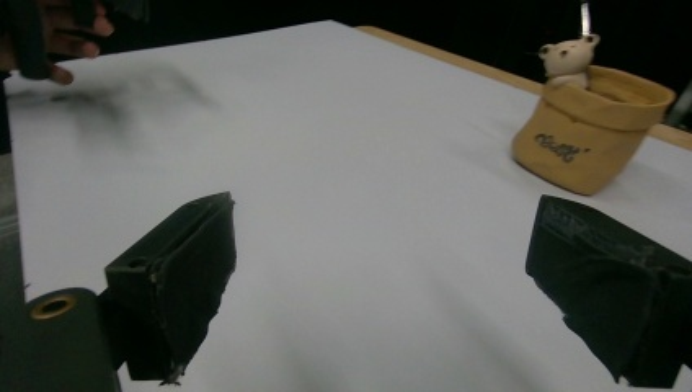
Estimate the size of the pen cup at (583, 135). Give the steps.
Actual span ≈ 10.0 cm
Endpoints: (555, 184), (621, 71)
Span in the image = √((621 − 555)² + (184 − 71)²) = 131 px
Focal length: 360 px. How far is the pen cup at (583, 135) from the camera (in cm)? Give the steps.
Distance = focal length × actual span / span in the image = 360 × 10.0 / 131 = 27.5 cm
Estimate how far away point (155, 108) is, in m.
0.375
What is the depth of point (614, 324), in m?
0.067
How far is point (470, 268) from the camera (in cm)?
21.9
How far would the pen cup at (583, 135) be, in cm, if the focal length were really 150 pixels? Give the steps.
Distance = focal length × actual span / span in the image = 150 × 10.0 / 131 = 11.5 cm
